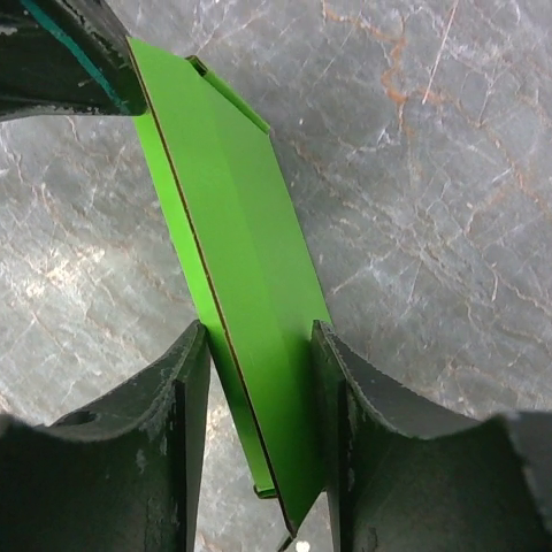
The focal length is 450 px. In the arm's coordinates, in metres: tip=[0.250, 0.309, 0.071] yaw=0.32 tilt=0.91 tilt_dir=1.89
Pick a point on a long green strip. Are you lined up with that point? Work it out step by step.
Long green strip: pixel (222, 194)
Where the gripper would land if lowered straight down: (261, 331)
Error right in the picture ≈ -0.011 m
Error up in the picture ≈ 0.041 m
Picture right, in the arm's axes = (cos(yaw), sin(yaw)) = (cos(0.32), sin(0.32)) = (0.949, 0.315)
Picture up, in the arm's axes = (-sin(yaw), cos(yaw)) = (-0.315, 0.949)
Move = error right × picture right + error up × picture up = -0.011 × (0.949, 0.315) + 0.041 × (-0.315, 0.949) = (-0.023, 0.035) m
Goal = tip + move = (0.250, 0.309) + (-0.023, 0.035) = (0.227, 0.344) m
Length of the move = √((-0.023)² + 0.035²) = 0.042 m
Lined up (within 0.02 m)? 0.042 ≥ 0.02, so no
